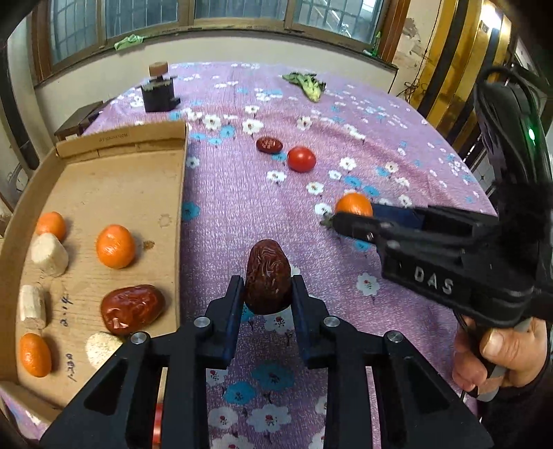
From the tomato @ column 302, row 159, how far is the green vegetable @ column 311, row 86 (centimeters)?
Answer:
30.2
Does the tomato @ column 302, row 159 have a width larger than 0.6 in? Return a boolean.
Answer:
True
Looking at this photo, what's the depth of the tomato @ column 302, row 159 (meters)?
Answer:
0.223
